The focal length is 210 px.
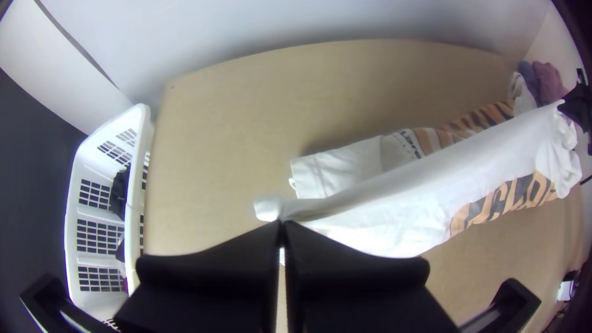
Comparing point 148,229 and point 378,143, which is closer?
point 378,143

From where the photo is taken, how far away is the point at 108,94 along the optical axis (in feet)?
2.061

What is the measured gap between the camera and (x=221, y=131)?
318mm

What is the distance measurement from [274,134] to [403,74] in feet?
0.799

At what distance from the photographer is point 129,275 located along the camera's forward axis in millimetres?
241

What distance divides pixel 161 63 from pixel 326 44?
54.3 centimetres

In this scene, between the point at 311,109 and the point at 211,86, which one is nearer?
the point at 311,109

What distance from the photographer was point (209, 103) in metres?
0.344

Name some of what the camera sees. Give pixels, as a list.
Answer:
- shirt (394,209)

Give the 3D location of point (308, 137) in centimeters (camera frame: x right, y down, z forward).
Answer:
(3.7, -4.4, 28.5)

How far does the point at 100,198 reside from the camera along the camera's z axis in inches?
19.53

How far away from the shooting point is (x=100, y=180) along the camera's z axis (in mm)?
503

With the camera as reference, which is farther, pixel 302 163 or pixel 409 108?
pixel 409 108

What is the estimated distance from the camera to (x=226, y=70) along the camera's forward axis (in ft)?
1.197

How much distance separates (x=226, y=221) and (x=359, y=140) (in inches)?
8.16

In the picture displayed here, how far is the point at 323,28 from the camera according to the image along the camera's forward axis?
0.487 metres

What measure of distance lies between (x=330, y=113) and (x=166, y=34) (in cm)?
54.3

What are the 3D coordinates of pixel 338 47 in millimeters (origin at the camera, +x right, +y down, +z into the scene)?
(105, -226, 335)
